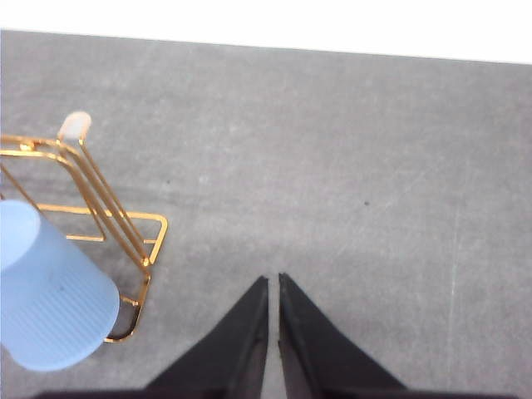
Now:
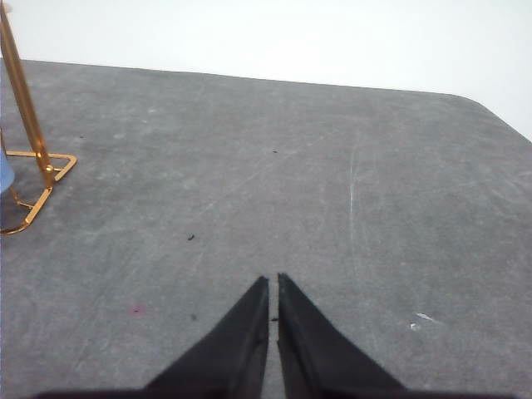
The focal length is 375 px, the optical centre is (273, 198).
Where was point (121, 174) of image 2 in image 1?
[211, 246]
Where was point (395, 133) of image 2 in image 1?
[515, 162]
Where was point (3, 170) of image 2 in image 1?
[111, 308]
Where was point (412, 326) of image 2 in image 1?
out of view
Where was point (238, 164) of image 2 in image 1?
[327, 227]
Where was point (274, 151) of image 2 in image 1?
[366, 203]
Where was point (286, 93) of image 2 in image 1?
[382, 81]
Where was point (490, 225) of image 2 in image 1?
out of view
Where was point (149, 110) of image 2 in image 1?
[230, 129]
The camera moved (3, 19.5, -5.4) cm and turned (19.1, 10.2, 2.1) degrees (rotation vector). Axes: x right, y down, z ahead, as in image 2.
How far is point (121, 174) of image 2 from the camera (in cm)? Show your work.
Match in image 1: (211, 246)
Lens distortion: small
With the camera's turn undone = (211, 246) rotated by (-19.1, -10.2, -2.1) degrees = (132, 395)
Disparity in y = 395 - 174 = 221 px
Pixels from centre = 395 - 198 = 197 px
Depth = (focal length * move down - pixels from centre * move ahead) / disparity = (375 * 19.5 - 197 * (-5.4)) / 221 = (7312.5 - (-1063.8)) / 221 = 8376.3 / 221 = 37.9 cm
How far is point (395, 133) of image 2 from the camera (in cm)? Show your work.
Match in image 1: (515, 162)
Lens distortion: small
With the camera's turn undone = (515, 162) rotated by (-19.1, -10.2, -2.1) degrees = (434, 279)
Disparity in y = 279 - 133 = 146 px
Pixels from centre = 279 - 198 = 81 px
Depth = (focal length * move down - pixels from centre * move ahead) / disparity = (375 * 19.5 - 81 * (-5.4)) / 146 = (7312.5 - (-437.4)) / 146 = 7749.9 / 146 = 53.1 cm
